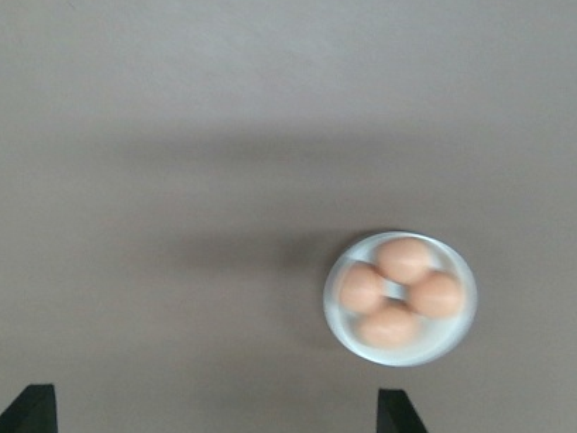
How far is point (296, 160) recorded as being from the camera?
0.48 meters

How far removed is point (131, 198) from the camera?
485mm

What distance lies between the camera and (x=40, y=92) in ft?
1.50

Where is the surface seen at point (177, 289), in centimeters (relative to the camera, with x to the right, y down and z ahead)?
(-10.5, 6.8, 50.8)

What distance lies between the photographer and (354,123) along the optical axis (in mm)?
476

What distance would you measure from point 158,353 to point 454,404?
0.966ft

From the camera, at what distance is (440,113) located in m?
0.48

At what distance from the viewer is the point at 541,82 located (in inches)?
18.71

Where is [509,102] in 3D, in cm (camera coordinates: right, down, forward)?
(19.1, -9.9, 47.8)

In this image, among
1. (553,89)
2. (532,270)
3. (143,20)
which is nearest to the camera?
(143,20)

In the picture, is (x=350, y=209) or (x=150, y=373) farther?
(x=150, y=373)

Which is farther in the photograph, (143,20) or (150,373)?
(150,373)

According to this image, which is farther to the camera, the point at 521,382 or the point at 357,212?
the point at 521,382

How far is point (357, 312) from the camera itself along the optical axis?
466mm

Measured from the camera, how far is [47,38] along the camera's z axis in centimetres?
44.7

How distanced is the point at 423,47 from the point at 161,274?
0.31 meters

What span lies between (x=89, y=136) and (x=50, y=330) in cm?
19.3

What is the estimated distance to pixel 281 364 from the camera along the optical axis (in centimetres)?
53.1

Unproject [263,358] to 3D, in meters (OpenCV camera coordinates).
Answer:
(-0.025, 0.137, 0.529)

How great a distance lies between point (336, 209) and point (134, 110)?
0.650 feet

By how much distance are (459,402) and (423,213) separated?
198 millimetres

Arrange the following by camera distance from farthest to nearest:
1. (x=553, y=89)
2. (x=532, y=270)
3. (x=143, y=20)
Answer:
(x=532, y=270) > (x=553, y=89) > (x=143, y=20)

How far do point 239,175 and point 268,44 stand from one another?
0.379 feet
